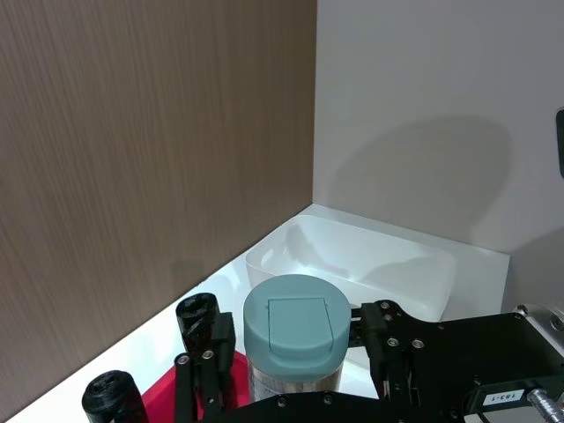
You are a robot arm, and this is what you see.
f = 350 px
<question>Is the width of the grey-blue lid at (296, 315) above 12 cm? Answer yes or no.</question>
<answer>No.</answer>
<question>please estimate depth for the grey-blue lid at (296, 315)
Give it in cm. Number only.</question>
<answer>16.8</answer>
